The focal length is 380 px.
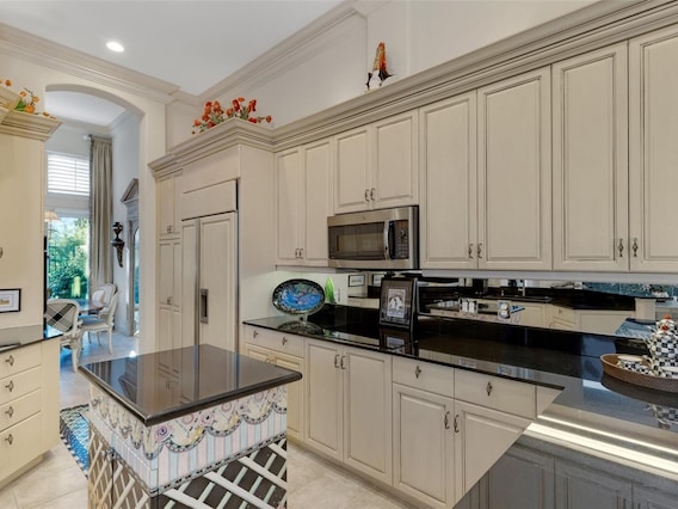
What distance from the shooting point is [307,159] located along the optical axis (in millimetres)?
3200

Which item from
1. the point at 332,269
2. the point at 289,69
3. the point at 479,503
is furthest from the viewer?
the point at 289,69

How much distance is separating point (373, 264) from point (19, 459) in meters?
2.67

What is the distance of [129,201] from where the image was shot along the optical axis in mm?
6899

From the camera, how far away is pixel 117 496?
1543mm

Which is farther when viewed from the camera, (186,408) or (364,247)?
(364,247)

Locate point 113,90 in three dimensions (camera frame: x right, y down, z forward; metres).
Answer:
(-2.55, -1.87, 4.42)

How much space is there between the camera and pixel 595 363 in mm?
1882

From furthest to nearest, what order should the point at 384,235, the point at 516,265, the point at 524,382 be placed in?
1. the point at 384,235
2. the point at 516,265
3. the point at 524,382

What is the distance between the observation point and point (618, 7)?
5.40ft

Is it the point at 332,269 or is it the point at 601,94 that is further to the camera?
the point at 332,269

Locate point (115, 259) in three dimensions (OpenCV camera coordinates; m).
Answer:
(-4.29, 0.10, 7.46)

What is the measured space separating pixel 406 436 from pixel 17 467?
254 centimetres

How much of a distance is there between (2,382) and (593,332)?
355cm

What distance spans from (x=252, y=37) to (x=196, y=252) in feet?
6.99

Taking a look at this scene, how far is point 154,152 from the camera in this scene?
4755mm

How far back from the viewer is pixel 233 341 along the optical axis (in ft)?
10.9

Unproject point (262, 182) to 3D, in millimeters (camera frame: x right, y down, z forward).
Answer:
(-681, -642, 3402)

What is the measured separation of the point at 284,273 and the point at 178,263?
4.53 feet

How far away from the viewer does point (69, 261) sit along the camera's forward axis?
743 centimetres

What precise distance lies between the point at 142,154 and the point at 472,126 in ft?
13.4

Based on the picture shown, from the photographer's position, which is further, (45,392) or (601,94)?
(45,392)

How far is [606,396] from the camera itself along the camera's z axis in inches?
57.1
